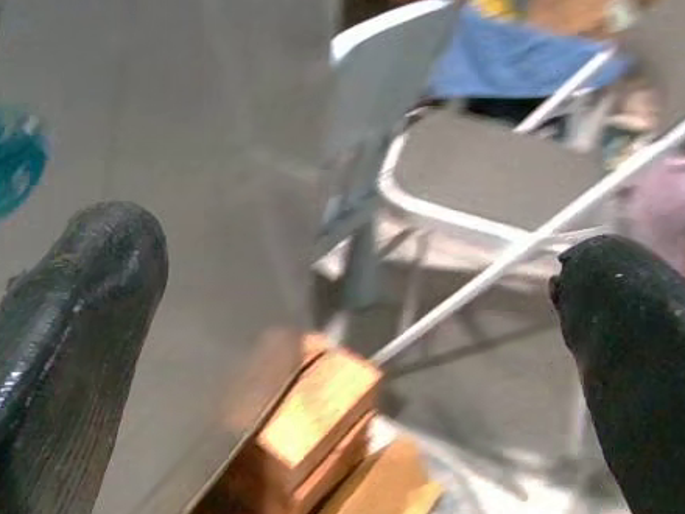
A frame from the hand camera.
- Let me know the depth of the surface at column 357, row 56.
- Close to 80.8 centimeters.
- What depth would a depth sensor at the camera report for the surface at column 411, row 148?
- Depth: 102.3 centimeters.
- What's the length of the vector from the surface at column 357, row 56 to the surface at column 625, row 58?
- They're about 48.6 centimeters apart.
